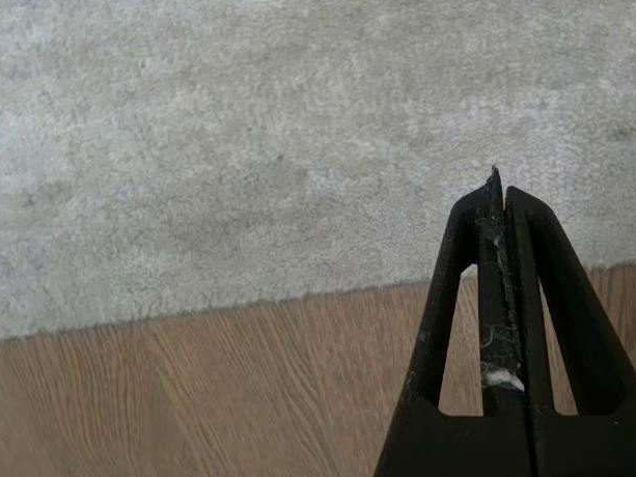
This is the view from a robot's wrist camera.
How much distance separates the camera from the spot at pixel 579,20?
39.4cm
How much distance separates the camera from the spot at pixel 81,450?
63.0cm
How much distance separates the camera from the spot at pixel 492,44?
41.4cm
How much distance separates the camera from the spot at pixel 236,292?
52.3cm
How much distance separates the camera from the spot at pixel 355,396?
55.3cm
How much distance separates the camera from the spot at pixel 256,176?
48.2cm
